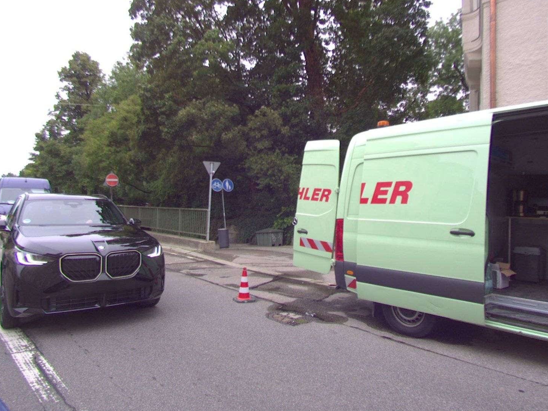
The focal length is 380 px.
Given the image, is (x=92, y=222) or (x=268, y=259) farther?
(x=268, y=259)

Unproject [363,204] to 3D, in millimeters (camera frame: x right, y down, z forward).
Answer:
(1190, -6, 5009)

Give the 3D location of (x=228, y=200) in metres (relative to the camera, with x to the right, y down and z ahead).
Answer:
(-2.75, -0.28, 22.54)

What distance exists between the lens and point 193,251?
12.0 meters

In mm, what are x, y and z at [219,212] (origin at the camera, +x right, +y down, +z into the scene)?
(-3270, 396, 22573)

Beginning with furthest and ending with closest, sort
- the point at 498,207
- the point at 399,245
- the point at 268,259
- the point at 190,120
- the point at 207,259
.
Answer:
the point at 190,120
the point at 268,259
the point at 207,259
the point at 399,245
the point at 498,207

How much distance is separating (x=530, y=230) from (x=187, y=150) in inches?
572

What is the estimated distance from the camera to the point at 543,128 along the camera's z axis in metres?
4.96

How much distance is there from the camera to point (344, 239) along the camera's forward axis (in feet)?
17.1

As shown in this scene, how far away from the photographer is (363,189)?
5030mm

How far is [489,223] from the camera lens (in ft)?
12.3

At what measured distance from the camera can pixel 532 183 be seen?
5008 mm

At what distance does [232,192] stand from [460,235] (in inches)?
587

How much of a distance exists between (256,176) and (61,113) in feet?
140

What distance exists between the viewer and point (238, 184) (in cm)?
2517

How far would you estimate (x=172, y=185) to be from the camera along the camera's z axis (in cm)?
2289

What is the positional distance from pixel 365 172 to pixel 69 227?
16.3 feet

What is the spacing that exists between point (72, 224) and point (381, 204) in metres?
5.17

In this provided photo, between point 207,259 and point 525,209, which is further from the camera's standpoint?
point 207,259

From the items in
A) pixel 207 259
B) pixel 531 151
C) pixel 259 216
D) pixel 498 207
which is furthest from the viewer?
pixel 259 216

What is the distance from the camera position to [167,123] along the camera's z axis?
55.3 ft

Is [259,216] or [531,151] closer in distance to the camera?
[531,151]

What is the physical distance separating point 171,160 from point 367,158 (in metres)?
22.1
